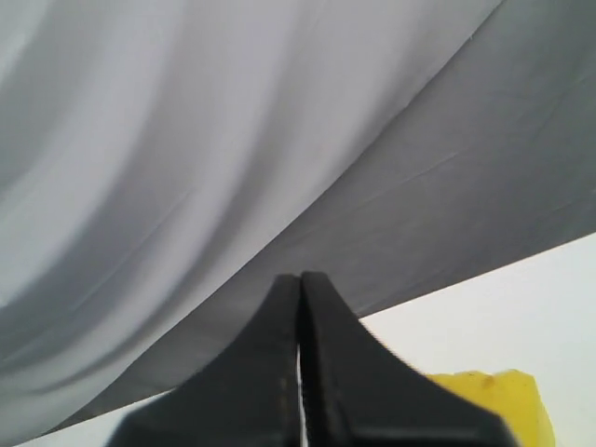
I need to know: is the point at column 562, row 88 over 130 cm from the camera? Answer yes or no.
no
